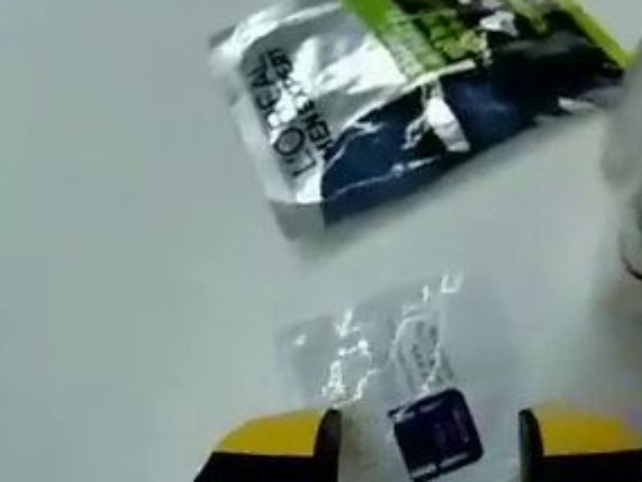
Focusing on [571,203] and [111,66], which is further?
[111,66]

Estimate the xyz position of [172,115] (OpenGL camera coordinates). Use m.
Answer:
(-0.064, 0.050, -0.189)

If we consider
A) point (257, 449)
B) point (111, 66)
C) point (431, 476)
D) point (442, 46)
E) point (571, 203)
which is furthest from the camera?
point (111, 66)

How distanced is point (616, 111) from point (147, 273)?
0.179m

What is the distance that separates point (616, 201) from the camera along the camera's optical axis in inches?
5.42

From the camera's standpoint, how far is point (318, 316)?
5.64 inches

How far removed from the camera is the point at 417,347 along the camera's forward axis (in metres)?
0.133

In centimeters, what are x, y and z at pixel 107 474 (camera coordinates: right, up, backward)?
(-7.5, -7.7, -13.5)

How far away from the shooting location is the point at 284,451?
8.9 centimetres

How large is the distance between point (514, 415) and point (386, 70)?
12.9 centimetres

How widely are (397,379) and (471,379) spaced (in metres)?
0.021

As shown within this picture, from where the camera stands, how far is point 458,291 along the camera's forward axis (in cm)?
13.7

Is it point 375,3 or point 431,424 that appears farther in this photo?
point 375,3

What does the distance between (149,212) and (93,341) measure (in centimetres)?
5.1

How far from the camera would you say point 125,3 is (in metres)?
0.236

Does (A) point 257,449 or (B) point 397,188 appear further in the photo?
(B) point 397,188

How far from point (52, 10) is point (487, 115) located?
28.4 cm

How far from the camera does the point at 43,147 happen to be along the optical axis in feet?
0.655

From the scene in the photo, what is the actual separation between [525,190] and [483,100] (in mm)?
38

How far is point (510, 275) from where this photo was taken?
0.447ft

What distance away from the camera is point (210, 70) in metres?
0.195

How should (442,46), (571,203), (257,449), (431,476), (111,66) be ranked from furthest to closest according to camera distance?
(111,66) → (442,46) → (571,203) → (431,476) → (257,449)

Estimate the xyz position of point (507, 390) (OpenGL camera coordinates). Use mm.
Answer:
(51, -43, -123)
